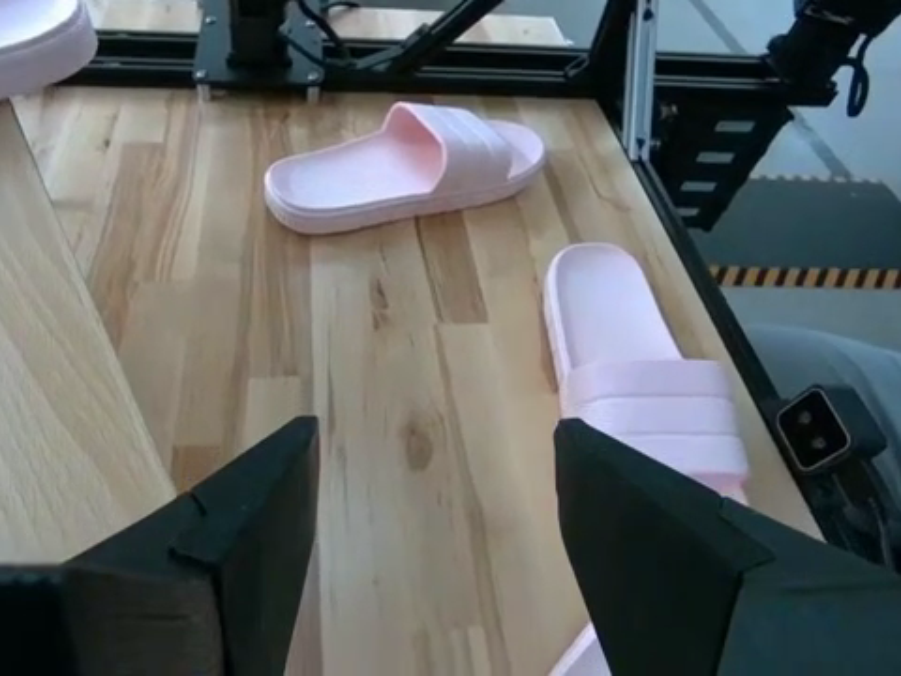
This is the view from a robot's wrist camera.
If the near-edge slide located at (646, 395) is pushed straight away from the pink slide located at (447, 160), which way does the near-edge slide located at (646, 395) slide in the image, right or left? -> Right
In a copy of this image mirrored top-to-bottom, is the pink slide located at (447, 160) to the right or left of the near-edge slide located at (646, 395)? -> Left
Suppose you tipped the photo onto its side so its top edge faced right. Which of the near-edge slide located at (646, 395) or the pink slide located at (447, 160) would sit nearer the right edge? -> The pink slide
